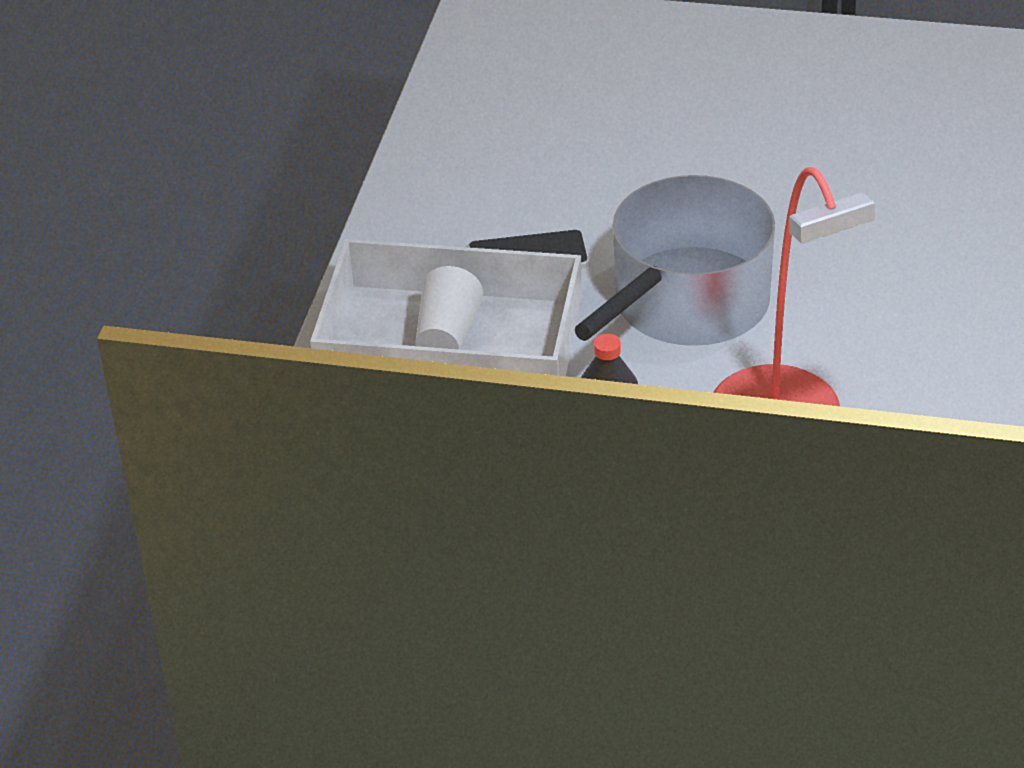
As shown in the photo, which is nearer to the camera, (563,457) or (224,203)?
(563,457)

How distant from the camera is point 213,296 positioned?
425.4 centimetres

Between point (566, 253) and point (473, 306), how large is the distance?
0.195m

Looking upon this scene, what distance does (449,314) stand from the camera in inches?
119.15

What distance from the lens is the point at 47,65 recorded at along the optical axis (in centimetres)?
480.5

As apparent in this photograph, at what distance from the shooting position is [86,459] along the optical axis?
3.959 meters

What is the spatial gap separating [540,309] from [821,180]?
579 millimetres

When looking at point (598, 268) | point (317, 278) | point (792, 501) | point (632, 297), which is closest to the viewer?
point (792, 501)

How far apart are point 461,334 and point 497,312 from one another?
11.3cm

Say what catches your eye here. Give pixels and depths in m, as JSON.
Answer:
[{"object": "cup", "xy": [447, 307], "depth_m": 3.033}]

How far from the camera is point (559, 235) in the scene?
3233 mm

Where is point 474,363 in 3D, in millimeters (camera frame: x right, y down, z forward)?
(-45, -24, 2970)

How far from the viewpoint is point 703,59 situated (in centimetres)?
353.6

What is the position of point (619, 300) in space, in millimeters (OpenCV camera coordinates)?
(127, -99, 2937)

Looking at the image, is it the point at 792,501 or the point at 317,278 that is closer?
the point at 792,501

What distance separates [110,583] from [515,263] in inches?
39.07

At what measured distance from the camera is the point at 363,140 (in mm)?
4577

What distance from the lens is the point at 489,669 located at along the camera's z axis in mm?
2644
